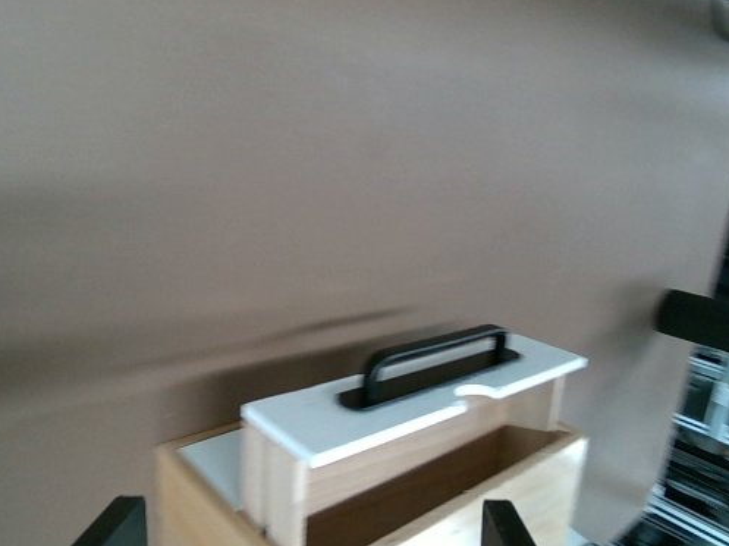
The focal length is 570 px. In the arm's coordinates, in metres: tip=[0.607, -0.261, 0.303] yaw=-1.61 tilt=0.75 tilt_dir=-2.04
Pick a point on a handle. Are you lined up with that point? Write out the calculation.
Handle: at (437, 344)
Spot straight below the gripper: (40, 265)
Gap right in the picture ≈ 0.233 m
Gap up in the picture ≈ -0.081 m
Picture right, in the arm's axes = (cos(yaw), sin(yaw)) = (cos(-1.61), sin(-1.61)) = (-0.039, -0.999)
Picture up, in the arm's axes = (-sin(yaw), cos(yaw)) = (0.999, -0.039)
Move = gap right * picture right + gap up * picture up = 0.233 * (-0.039, -0.999) + (-0.081) * (0.999, -0.039) = (-0.090, -0.230) m
Target = tip + move = (0.607, -0.261) + (-0.090, -0.230) = (0.517, -0.491) m
Length of the move = sqrt((-0.090)^2 + (-0.230)^2) = 0.247 m
Lined up (within 0.02 m)? 0.247 >= 0.02, so no
